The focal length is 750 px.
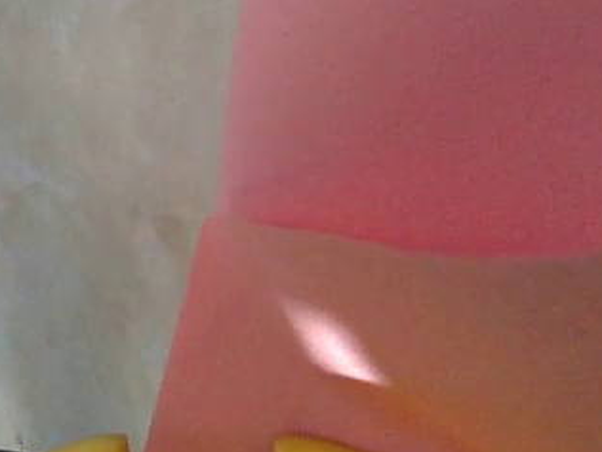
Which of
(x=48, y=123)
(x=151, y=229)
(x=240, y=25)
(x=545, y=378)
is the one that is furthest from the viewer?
(x=48, y=123)

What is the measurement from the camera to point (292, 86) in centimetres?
8.5

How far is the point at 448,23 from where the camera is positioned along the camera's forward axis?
6.9 cm

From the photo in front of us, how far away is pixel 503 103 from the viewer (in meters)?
0.067

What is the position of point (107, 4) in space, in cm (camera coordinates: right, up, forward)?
(-3.2, 3.6, 11.8)

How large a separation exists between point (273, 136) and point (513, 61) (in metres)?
0.031

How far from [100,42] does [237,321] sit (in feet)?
0.185

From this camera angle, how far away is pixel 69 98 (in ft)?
0.442

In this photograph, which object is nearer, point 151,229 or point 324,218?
point 324,218

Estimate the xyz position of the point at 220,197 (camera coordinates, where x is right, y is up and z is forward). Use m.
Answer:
(-0.011, 0.004, 0.100)

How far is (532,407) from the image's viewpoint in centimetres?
7.2

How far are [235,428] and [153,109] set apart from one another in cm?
4.9

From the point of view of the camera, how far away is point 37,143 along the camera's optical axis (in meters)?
0.150

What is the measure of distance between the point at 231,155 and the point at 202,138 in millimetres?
10

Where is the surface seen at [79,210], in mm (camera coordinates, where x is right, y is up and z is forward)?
(-43, 3, 141)

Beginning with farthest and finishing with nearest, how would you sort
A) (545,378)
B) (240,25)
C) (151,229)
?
(151,229) > (240,25) > (545,378)

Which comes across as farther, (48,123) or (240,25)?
(48,123)

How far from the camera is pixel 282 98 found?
8.6 centimetres

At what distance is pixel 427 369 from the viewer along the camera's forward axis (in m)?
0.078

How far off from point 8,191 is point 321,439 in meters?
0.109

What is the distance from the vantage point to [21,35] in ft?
0.478

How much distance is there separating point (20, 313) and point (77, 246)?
0.144 ft
